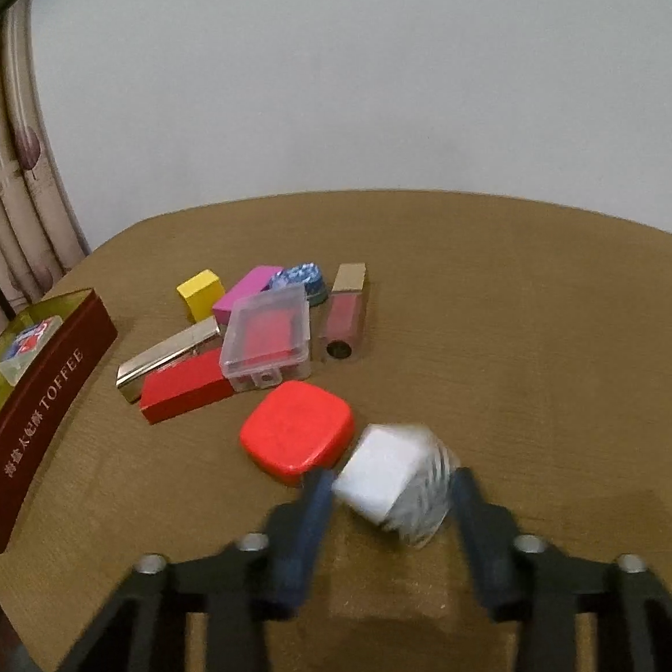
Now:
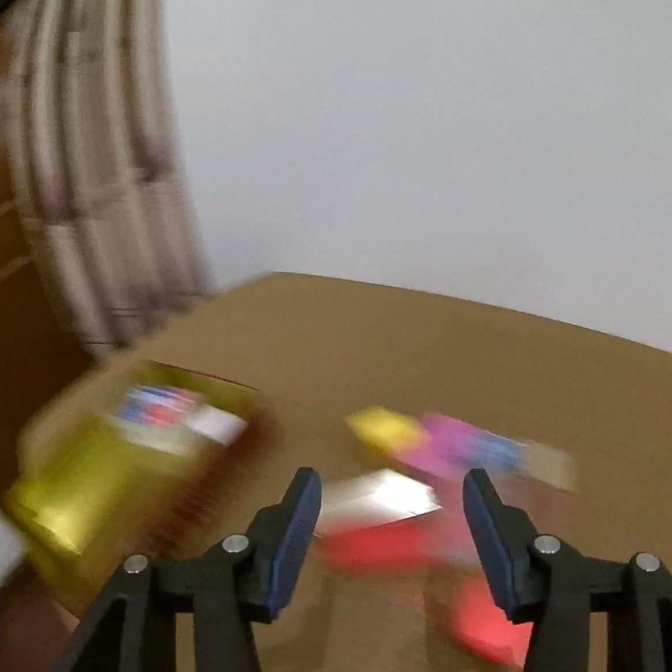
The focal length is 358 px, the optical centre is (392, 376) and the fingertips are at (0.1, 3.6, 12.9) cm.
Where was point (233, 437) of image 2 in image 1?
[71, 330]
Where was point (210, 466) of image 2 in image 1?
[52, 359]
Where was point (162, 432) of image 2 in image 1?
[25, 355]
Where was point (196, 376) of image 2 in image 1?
[53, 302]
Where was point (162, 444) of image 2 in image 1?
[24, 364]
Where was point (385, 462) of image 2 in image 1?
[205, 314]
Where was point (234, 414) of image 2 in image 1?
[74, 313]
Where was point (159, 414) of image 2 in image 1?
[25, 344]
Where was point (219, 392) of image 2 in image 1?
[68, 306]
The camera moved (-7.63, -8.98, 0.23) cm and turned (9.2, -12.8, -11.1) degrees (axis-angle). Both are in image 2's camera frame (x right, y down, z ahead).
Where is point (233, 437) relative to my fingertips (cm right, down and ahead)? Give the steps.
Same point in image 1: (71, 330)
Lens distortion: too large to triangulate
Estimated depth ~ 24.7 cm
Right of the camera ~ -11.9 cm
Down from the camera ~ 4.6 cm
From the fingertips = (right, down, depth) - fingertips = (-11.9, 4.6, 24.7) - (0.1, 3.6, 12.9) = (-12.0, 1.0, 11.8) cm
Would closing now pinch that exact spot? no
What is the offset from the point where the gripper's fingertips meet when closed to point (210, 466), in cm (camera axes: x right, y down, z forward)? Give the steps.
Same point in image 1: (52, 359)
Lens distortion: too large to triangulate
Estimated depth ~ 22.6 cm
Right of the camera ~ -13.0 cm
Down from the camera ~ 6.5 cm
From the fingertips = (right, down, depth) - fingertips = (-13.0, 6.5, 22.6) - (0.1, 3.6, 12.9) = (-13.1, 2.9, 9.7) cm
Would closing now pinch that exact spot? no
